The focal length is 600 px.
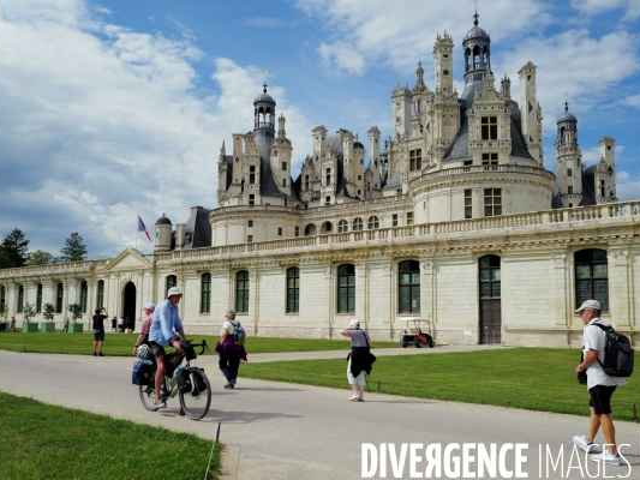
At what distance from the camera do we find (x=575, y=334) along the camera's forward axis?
30503 mm

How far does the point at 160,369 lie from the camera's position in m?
11.1

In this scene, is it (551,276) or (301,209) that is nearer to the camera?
(551,276)

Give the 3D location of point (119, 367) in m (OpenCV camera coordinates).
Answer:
(-6.59, 4.20, 19.71)

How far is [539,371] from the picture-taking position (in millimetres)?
19187

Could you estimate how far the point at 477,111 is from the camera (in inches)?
1932

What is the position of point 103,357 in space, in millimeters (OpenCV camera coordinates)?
(-8751, 4741, 24280)

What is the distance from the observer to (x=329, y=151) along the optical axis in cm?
7258

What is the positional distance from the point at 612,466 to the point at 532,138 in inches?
1848

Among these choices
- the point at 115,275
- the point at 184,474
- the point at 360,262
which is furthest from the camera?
the point at 115,275

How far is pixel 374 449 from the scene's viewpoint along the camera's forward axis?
842 centimetres

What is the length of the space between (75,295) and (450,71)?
45232 mm

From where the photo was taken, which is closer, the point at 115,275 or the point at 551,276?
the point at 551,276

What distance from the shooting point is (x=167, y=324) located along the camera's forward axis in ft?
35.8

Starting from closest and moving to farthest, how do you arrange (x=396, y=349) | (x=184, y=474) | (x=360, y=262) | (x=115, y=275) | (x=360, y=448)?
(x=184, y=474) < (x=360, y=448) < (x=396, y=349) < (x=360, y=262) < (x=115, y=275)

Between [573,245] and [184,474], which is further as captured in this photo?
[573,245]

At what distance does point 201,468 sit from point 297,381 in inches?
355

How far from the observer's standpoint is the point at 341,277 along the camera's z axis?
136ft

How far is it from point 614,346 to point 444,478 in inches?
114

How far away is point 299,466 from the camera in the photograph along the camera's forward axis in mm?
7568

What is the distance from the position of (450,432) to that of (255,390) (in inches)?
247

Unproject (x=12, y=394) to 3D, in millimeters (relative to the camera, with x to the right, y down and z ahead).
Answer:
(-6494, 3260, 12648)

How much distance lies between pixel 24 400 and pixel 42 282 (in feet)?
208
